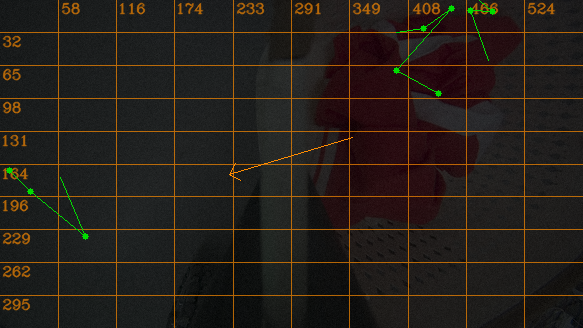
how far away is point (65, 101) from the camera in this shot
408 mm

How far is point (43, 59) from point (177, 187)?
346 mm

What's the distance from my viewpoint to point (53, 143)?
406 mm

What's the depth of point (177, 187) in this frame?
465 mm

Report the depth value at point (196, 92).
464 mm

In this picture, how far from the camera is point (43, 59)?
393 mm

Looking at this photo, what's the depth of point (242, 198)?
498 mm

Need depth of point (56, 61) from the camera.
400 mm

